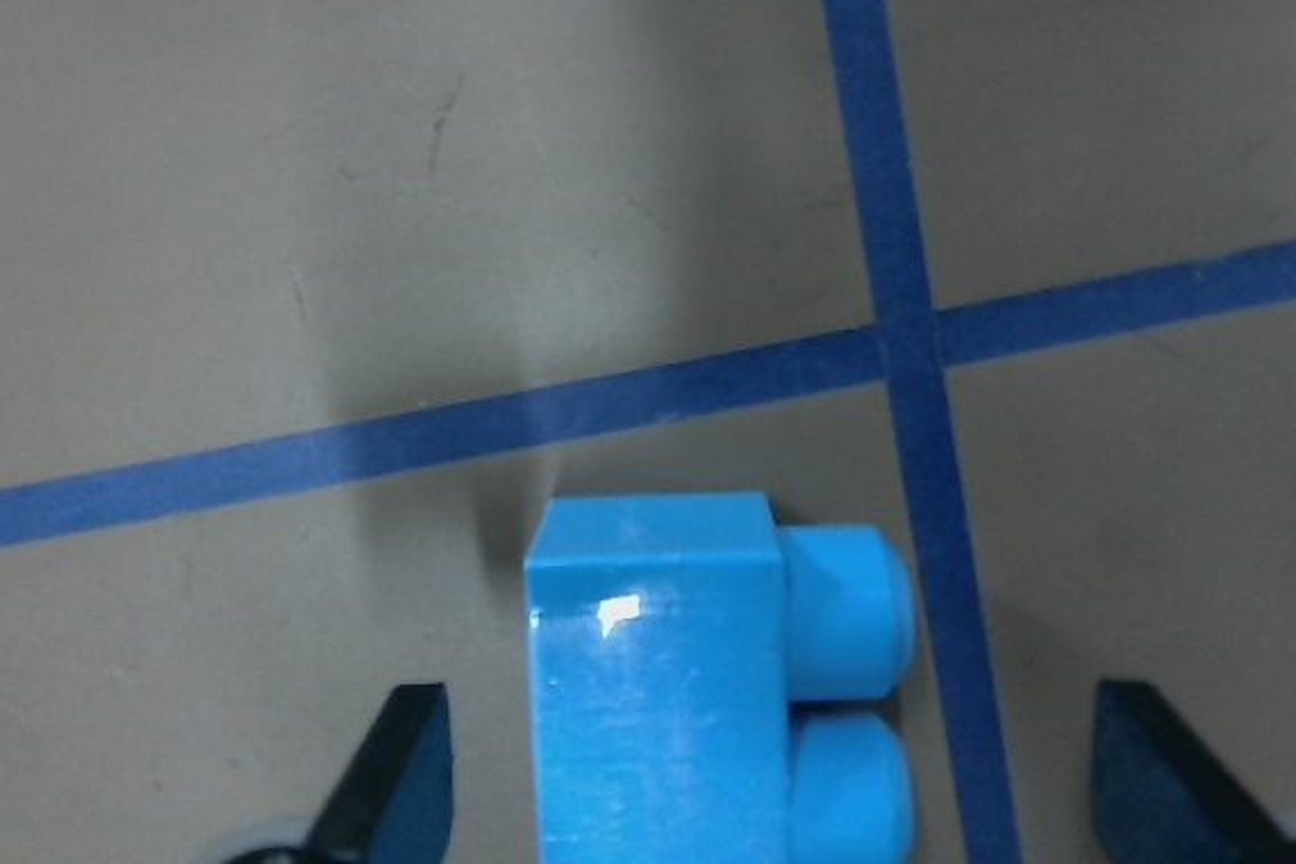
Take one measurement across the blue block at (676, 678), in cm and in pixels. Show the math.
Actual size ≈ 5.6 cm
Edges: (530, 678), (896, 678)
Size in the image = 896 - 530 = 366 px
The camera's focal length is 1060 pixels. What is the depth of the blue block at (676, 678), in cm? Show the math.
Distance = focal length · actual size / size in the image = 1060 · 5.6 / 366 = 16.2 cm
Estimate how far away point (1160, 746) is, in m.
0.121
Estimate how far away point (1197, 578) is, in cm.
18.8
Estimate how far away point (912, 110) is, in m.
0.177
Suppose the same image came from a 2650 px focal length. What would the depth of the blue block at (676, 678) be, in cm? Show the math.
Distance = focal length · actual size / size in the image = 2650 · 5.6 / 366 = 40.5 cm
